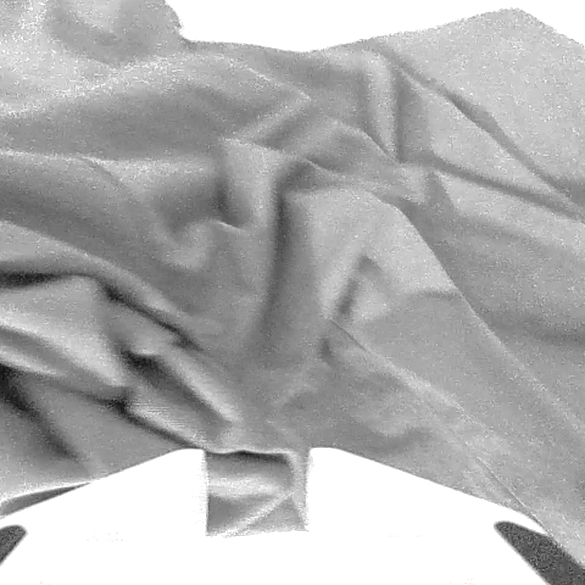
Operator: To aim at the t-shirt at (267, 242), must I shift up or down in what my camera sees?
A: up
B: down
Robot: A
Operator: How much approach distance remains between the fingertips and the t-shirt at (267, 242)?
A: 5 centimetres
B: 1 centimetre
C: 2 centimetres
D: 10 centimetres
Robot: D
